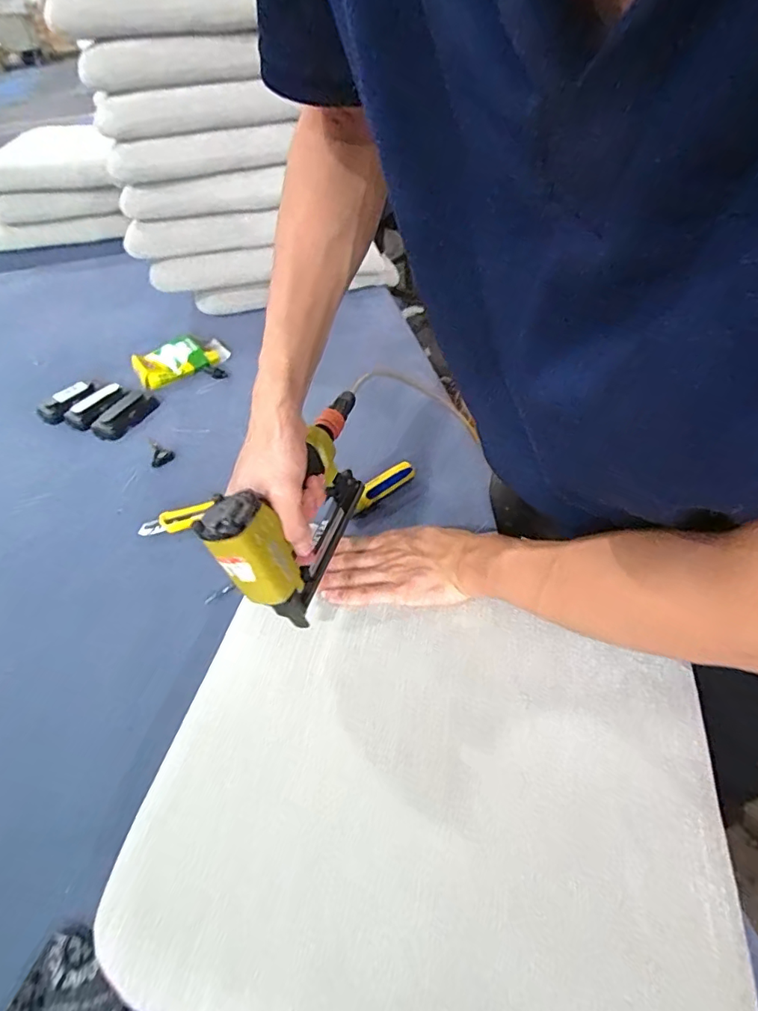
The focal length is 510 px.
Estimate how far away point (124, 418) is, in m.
0.820
